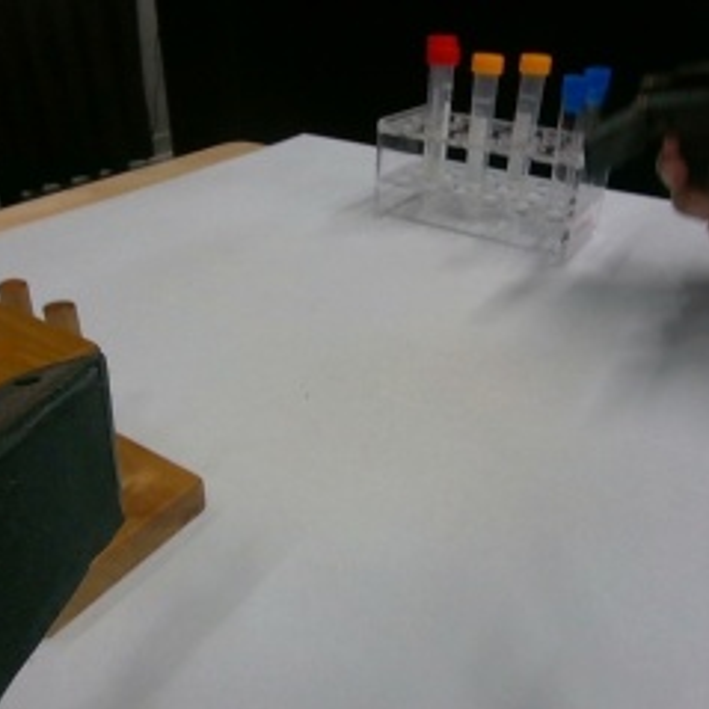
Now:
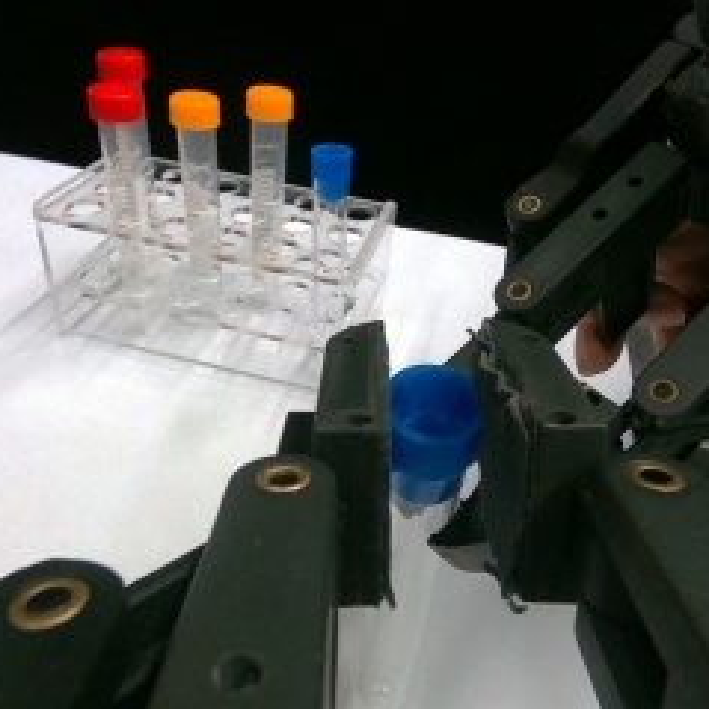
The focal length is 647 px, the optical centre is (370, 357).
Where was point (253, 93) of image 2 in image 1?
[525, 56]
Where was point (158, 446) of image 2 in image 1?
[440, 266]
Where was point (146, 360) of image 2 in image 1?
[432, 231]
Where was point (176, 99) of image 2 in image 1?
[478, 55]
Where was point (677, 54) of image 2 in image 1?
moved
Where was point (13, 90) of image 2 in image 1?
hidden
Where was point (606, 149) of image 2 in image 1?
moved
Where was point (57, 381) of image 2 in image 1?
[375, 235]
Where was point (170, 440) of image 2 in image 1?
[447, 265]
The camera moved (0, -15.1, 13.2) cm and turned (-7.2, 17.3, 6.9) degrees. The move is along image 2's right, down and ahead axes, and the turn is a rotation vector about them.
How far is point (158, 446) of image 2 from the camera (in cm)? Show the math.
In image 1: (440, 266)
Lens distortion: small
With the camera's turn undone = (440, 266) rotated by (7.2, -17.3, -6.9) degrees = (225, 183)
Parallax in y = 183 − 446 = -263 px
Pixels from centre = 183 − 357 = -174 px
Depth = (focal length × move down − pixels from centre × move ahead) ÷ parallax = (647 × (-15.1) − (-174) × 13.2) ÷ (-263) = (-9769.7 − (-2296.8)) ÷ (-263) = -7472.9 ÷ (-263) = 28.4 cm
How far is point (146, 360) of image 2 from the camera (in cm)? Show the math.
In image 1: (432, 231)
Lens distortion: small
With the camera's turn undone = (432, 231) rotated by (7.2, -17.3, -6.9) degrees = (212, 145)
Parallax in y = 145 − 360 = -215 px
Pixels from centre = 145 − 357 = -212 px
Depth = (focal length × move down − pixels from centre × move ahead) ÷ parallax = (647 × (-15.1) − (-212) × 13.2) ÷ (-215) = (-9769.7 − (-2798.4)) ÷ (-215) = -6971.3 ÷ (-215) = 32.4 cm
